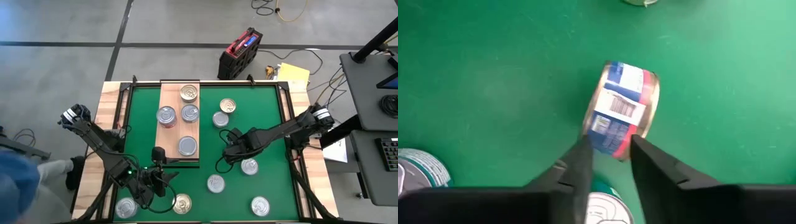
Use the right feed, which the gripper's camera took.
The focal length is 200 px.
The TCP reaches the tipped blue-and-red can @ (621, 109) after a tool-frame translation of 0.4 centimetres right, 1.4 centimetres up and 1.6 centimetres forward.
